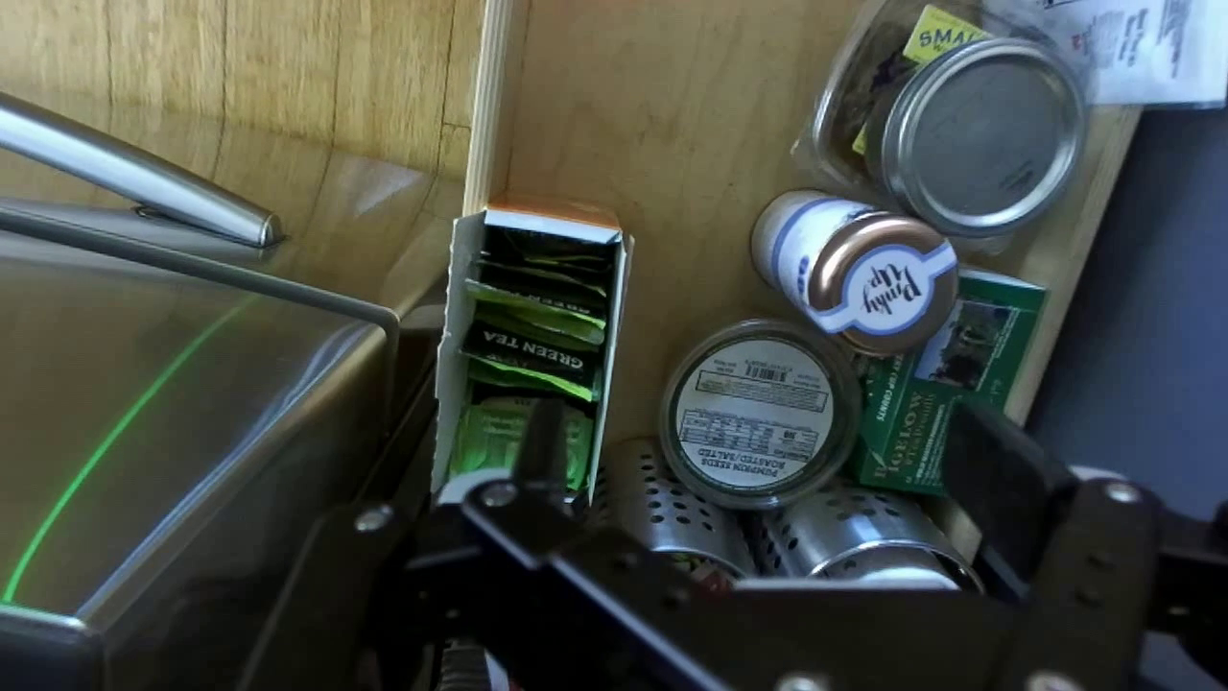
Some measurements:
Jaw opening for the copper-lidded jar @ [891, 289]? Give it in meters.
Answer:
about 0.060 m
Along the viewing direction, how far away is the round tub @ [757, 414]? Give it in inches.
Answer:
about 16.5 in
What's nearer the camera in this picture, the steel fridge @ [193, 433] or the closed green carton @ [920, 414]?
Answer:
the steel fridge
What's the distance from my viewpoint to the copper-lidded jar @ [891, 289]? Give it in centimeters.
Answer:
about 32.1 cm
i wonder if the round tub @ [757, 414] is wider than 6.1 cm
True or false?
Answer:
true
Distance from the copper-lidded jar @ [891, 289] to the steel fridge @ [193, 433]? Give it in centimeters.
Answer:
about 28.6 cm
